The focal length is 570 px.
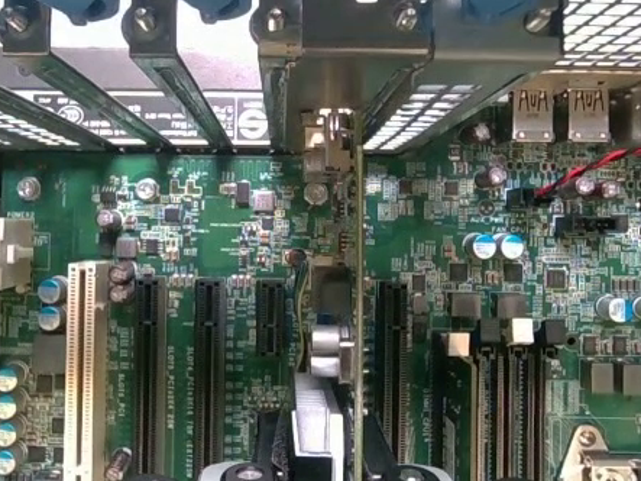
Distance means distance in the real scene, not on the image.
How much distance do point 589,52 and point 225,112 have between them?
11.3 cm

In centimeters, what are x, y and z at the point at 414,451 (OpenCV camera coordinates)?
(3.2, 7.2, 20.1)

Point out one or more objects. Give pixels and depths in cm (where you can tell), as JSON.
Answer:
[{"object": "motherboard", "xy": [217, 220], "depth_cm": 19.6}, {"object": "gpu", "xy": [333, 294]}]

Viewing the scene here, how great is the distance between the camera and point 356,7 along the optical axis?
87mm

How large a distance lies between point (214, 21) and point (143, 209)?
0.122 m

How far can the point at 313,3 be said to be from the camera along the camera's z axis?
0.087 metres

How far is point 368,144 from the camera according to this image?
173 mm

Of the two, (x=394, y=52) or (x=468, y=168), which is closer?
(x=394, y=52)

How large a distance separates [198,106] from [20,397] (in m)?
0.128

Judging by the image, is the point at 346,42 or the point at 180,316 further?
the point at 180,316

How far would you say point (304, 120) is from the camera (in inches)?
5.38

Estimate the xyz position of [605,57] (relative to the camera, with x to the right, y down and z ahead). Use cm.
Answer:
(7.6, -4.9, 15.6)

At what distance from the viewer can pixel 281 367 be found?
19.8cm

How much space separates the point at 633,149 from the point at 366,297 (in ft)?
0.296

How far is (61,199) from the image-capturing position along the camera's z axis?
0.192 meters

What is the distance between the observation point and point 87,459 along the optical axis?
181 millimetres

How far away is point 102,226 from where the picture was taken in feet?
0.616
